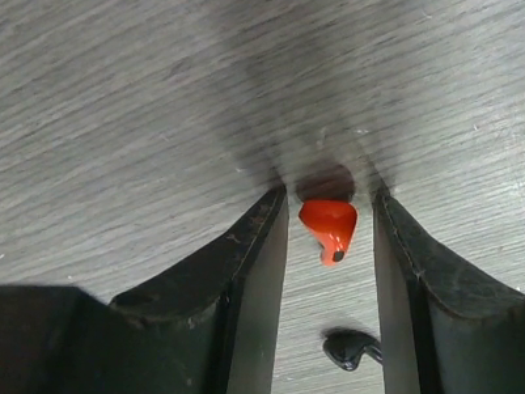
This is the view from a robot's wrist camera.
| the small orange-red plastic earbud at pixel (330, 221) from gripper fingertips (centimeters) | 0.8 |
